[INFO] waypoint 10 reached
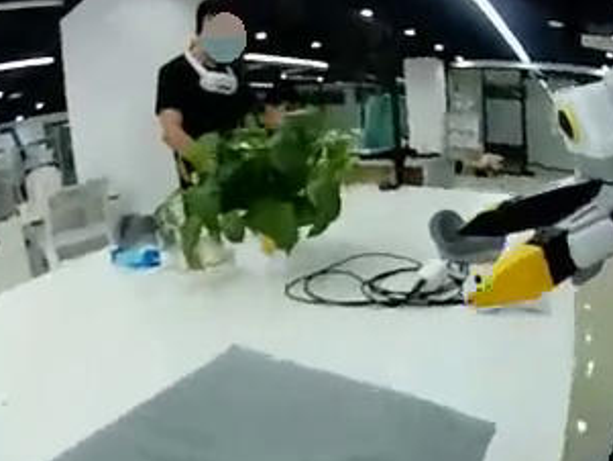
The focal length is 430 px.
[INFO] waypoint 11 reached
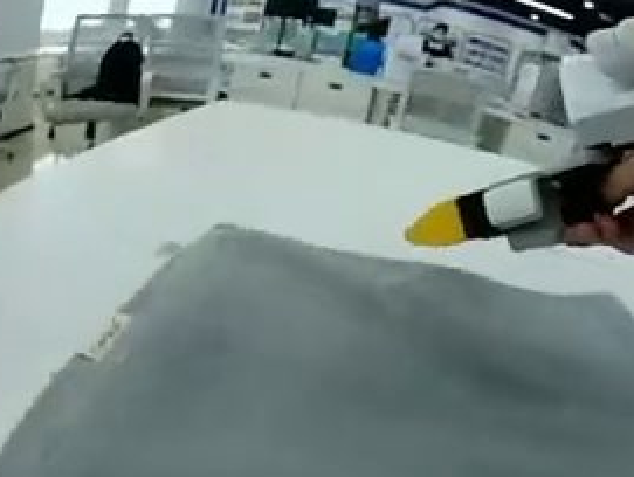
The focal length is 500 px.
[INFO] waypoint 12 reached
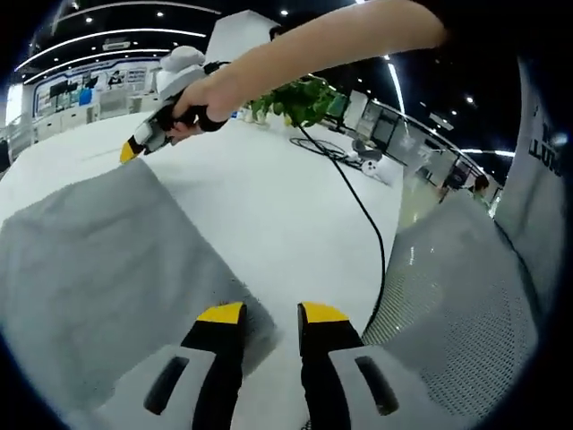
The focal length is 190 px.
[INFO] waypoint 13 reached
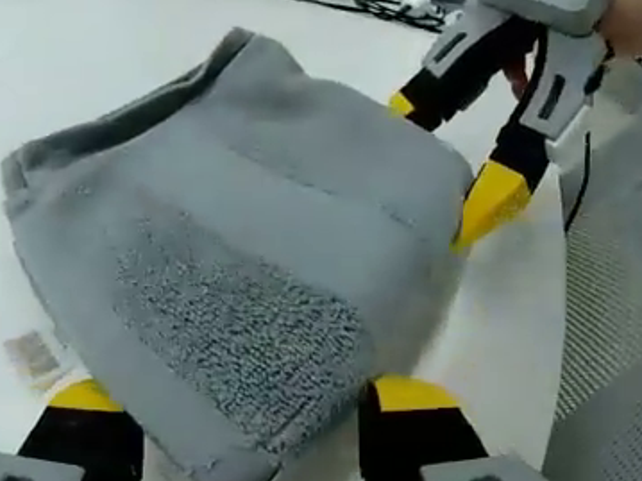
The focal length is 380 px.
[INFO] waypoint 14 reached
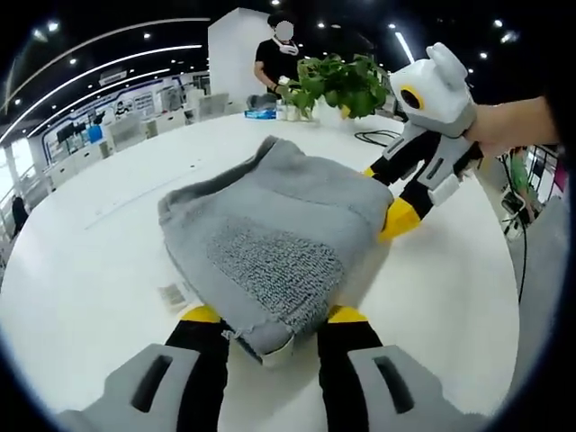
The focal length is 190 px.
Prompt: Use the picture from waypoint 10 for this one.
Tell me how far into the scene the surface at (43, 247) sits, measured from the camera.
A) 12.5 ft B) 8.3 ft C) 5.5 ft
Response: B)

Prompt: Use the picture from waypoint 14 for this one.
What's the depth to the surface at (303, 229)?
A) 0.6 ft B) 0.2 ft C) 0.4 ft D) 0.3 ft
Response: C)

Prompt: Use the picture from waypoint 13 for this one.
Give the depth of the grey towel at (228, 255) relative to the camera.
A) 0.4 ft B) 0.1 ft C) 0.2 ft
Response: A)

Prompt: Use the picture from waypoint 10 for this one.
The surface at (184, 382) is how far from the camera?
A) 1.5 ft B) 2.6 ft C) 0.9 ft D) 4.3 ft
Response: A)

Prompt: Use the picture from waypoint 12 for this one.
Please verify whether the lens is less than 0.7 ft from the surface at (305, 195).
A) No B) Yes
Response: A)

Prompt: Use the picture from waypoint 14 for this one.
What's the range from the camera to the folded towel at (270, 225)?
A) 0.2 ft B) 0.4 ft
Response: B)

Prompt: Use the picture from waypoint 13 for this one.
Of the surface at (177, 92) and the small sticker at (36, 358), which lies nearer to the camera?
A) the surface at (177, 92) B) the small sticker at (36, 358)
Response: B)

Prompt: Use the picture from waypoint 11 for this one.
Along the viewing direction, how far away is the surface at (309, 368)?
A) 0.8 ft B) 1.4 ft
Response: A)

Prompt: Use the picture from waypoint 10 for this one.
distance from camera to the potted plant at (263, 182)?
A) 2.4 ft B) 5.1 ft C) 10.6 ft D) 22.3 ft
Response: A)

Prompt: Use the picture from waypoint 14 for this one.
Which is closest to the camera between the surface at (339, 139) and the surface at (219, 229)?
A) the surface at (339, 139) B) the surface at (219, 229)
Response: B)

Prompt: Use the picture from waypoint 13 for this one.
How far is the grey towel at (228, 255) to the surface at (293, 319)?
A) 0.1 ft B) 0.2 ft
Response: A)

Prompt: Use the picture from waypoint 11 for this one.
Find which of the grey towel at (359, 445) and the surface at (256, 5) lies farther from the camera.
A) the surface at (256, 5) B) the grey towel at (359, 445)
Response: A)

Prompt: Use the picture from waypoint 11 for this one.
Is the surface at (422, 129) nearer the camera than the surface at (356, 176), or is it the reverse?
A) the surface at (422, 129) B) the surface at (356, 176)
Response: B)

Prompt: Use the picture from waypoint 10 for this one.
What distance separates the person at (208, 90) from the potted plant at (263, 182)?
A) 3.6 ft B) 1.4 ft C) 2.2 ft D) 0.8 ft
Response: A)

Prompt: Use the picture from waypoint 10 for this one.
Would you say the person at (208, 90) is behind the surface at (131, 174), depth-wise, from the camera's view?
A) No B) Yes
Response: A)

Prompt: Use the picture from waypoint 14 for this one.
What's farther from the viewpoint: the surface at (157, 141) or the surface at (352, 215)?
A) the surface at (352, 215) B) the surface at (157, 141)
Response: B)

